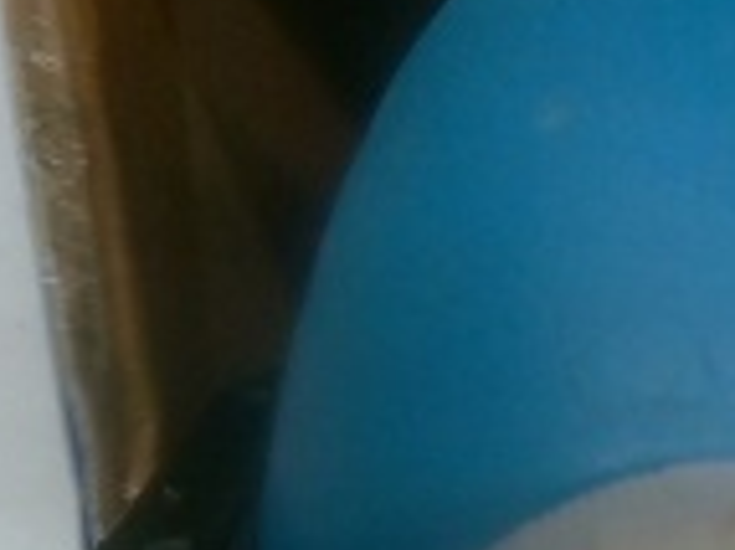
**I'd like the distance from the camera to the point at (372, 346). Use cm. Roughly is fine.**
Approx. 7 cm

**What distance separates the point at (598, 444) from the camera, in cm? Roughly is fine.**
Approx. 7 cm

**Next: the point at (454, 110) or the point at (146, 305), which is closer to the camera?**
The point at (454, 110)

**What's the camera's distance to the point at (372, 444), in cm? Roughly is fine.**
Approx. 7 cm

